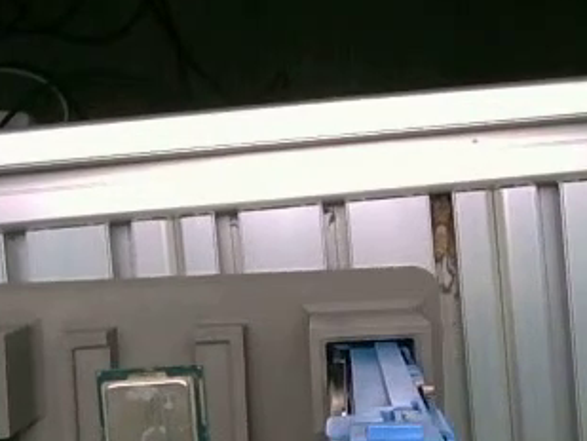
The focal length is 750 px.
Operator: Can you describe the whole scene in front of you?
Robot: A grey holder with raised parts sits on a slotted, silvery metal surface. A square metal-topped chip with a green edge is at the bottom of the view, and a blue plastic part sits in a square opening to its right. Beyond the metal edge, the background is dark, with some cables at the upper left.
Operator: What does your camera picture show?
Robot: It shows a grey holder on a slotted metal surface, with a square metal-topped chip and a blue plastic part.
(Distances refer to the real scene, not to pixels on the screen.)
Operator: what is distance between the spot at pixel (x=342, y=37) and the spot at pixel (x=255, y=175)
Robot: The distance separating the spot at pixel (x=342, y=37) and the spot at pixel (x=255, y=175) is roughly 871 mm.
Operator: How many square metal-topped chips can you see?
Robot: One
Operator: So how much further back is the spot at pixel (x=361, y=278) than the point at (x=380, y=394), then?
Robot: Compared with the point at (x=380, y=394), the spot at pixel (x=361, y=278) is farther from the lens by 84 mm.
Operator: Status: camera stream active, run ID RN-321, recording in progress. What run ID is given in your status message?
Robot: RN-321
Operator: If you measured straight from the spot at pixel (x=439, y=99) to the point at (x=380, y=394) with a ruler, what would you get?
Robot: The Euclidean distance from the spot at pixel (x=439, y=99) to the point at (x=380, y=394) measures 129 mm.
